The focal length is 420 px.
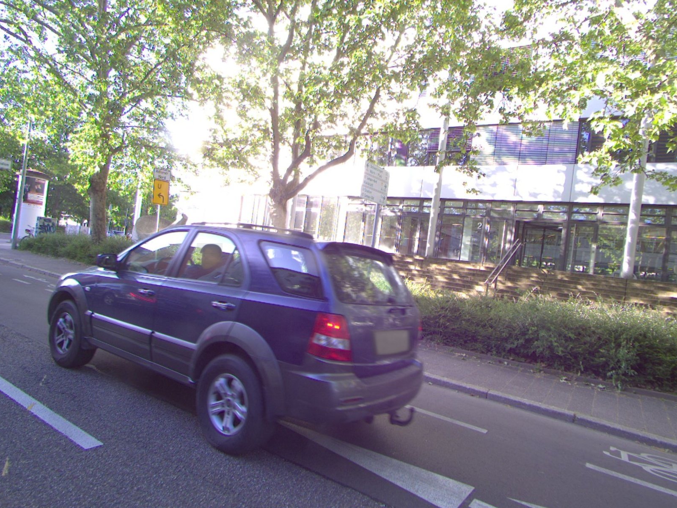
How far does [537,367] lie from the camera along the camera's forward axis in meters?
7.21

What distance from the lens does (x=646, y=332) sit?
644 centimetres

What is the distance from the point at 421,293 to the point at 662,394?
16.7ft

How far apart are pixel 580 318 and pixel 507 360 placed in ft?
5.16

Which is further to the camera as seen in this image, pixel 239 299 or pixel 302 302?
pixel 239 299

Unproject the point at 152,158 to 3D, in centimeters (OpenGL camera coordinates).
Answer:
(-831, 411, -1944)

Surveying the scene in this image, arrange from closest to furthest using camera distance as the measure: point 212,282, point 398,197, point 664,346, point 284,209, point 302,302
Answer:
point 302,302
point 212,282
point 664,346
point 284,209
point 398,197

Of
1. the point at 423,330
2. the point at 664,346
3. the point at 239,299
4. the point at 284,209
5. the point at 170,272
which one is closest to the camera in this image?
the point at 239,299

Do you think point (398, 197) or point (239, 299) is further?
point (398, 197)

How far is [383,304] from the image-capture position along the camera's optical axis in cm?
320

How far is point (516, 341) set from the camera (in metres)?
7.57

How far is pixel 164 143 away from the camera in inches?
853

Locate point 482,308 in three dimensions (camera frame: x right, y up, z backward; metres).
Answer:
(3.28, -1.20, -9.25)

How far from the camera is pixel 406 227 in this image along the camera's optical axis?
3260 cm

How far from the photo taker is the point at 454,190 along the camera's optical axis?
21.8m

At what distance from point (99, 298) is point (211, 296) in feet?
5.66

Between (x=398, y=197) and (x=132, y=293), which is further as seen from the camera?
(x=398, y=197)

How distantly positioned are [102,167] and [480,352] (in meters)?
16.5

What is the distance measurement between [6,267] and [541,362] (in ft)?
54.6

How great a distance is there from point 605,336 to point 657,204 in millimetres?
13584

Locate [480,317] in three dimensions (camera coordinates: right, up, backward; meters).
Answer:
(2.94, -1.26, -8.44)

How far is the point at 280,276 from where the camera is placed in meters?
3.21

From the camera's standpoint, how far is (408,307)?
350 cm
